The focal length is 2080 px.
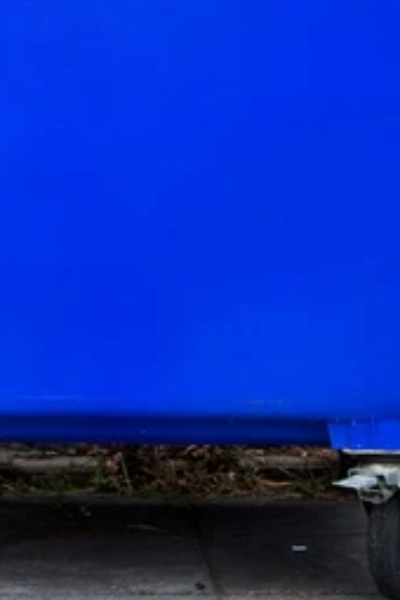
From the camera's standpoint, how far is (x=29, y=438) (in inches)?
167

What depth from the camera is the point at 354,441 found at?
417 cm

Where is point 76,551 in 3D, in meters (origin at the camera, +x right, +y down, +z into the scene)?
(-0.28, 0.56, 4.65)

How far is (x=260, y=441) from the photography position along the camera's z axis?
425cm

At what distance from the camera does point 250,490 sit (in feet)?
17.0

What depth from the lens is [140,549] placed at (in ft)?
15.4

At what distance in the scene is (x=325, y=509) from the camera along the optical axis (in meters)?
5.04

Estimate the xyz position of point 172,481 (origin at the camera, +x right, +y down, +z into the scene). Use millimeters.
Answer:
(-68, 447, 5173)

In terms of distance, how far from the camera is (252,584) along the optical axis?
4.44 m

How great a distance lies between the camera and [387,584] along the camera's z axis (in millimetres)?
4273

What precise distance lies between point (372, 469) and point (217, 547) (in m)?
0.62

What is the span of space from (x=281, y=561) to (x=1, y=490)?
2.80ft

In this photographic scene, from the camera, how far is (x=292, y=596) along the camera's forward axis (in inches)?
172

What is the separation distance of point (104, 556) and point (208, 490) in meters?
0.60
